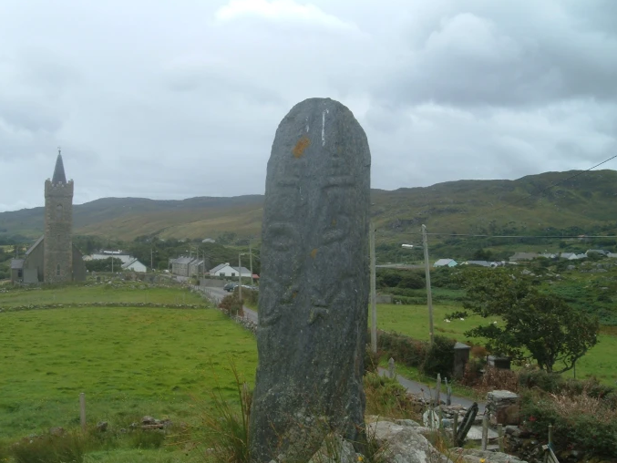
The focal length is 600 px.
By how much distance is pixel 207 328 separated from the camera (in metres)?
37.1

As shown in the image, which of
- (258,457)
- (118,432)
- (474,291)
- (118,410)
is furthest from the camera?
(474,291)

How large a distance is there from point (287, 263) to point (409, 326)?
107 feet

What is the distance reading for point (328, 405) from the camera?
5.05 m

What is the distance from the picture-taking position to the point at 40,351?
87.9 feet

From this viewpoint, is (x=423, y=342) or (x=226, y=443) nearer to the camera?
(x=226, y=443)

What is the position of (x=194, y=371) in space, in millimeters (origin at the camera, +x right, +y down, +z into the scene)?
(-4061, 4984, 21419)

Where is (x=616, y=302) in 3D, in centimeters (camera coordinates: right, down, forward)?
(2454, 562, 4843)

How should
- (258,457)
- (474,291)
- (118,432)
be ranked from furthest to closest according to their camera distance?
(474,291) > (118,432) > (258,457)

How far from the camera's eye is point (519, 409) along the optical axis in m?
11.6

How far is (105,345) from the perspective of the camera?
28796mm

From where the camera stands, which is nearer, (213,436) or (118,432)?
(213,436)

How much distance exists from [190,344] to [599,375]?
59.4 ft

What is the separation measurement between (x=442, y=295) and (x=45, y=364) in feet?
130

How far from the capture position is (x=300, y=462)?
15.4ft

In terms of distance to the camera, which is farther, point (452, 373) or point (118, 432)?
point (452, 373)

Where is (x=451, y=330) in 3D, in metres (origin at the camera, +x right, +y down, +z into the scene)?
(8.62, 5.96, 36.48)

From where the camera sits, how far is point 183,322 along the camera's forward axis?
4026 cm

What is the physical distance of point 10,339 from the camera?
30.8m

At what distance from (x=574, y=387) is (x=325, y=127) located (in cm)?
1117

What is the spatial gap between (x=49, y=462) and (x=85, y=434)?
1835 millimetres

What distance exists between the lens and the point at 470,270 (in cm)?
2269

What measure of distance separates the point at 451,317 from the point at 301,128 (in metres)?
19.3
